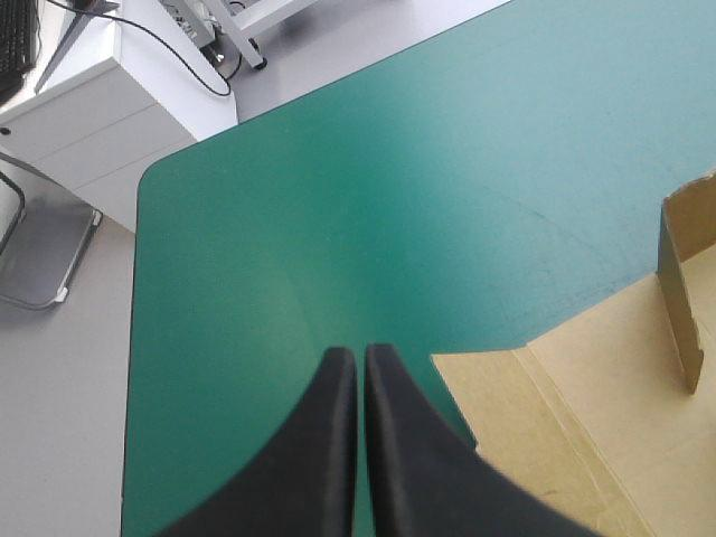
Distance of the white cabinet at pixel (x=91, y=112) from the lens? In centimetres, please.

~140.7 centimetres

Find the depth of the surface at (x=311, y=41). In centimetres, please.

~190.0 centimetres

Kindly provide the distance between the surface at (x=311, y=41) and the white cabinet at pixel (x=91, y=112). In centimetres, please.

~79.9 centimetres

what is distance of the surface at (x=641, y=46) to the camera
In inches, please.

~18.9 inches

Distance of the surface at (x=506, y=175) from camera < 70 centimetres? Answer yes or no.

Yes

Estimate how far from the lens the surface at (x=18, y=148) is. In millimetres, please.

~1449 millimetres

